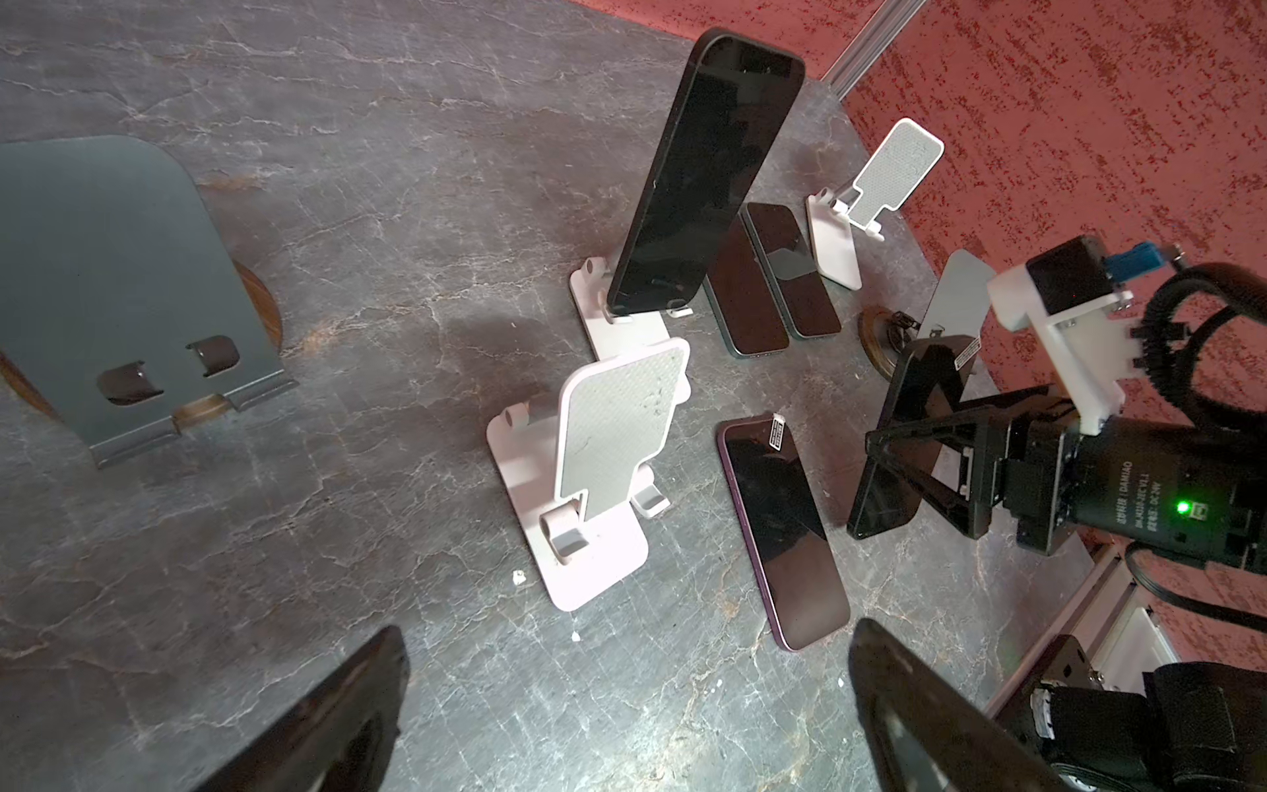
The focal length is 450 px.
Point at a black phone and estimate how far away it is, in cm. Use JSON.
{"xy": [789, 265], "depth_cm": 45.0}
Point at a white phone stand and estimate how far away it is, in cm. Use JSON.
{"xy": [574, 447], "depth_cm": 18.4}
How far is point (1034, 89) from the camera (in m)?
0.552
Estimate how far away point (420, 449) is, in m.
0.243
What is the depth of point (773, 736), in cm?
27.1
